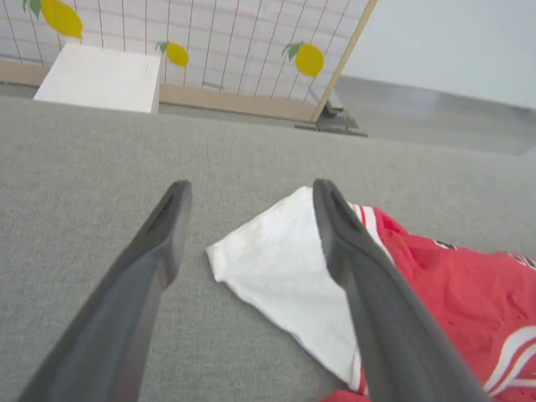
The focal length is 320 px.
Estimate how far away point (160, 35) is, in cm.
74.7
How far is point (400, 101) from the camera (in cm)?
119.3
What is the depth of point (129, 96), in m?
0.675
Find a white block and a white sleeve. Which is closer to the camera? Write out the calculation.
White block: at (97, 77), depth ~ 69.4 cm
White sleeve: at (267, 259), depth ~ 23.3 cm
Comparison: 23.3 < 69.4
Closer to the camera: white sleeve
